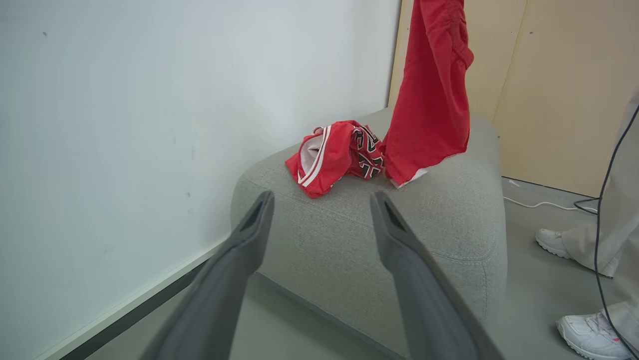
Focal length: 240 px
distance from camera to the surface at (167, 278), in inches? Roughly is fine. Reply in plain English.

Estimated at 24 inches.

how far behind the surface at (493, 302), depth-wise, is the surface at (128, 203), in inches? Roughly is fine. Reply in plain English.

Looks like 5 inches.

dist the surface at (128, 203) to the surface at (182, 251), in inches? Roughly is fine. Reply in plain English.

Looks like 8 inches.

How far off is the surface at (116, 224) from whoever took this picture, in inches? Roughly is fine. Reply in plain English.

About 19 inches from the camera.

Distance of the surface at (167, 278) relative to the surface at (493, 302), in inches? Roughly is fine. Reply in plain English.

It comes to 27 inches.

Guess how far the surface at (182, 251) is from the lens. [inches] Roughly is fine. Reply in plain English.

I'd estimate 25 inches.

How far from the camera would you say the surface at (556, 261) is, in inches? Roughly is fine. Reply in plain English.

Around 32 inches.

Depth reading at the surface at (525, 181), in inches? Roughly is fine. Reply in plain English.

54 inches, roughly.

